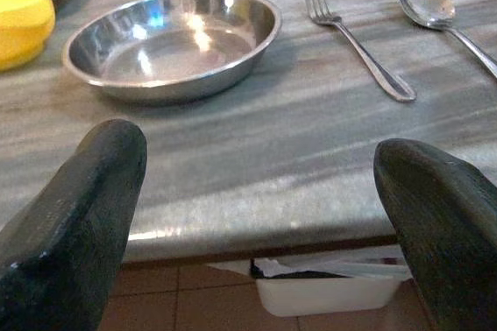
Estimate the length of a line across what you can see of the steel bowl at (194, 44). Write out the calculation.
Actual size ≈ 15.1 cm
Endpoints: (65, 66), (279, 30)
Apparent size = √((279 - 65)² + (66 - 30)²) = 217 px
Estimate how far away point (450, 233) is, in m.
0.069
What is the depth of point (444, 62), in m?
0.257
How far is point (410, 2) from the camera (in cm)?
30.1
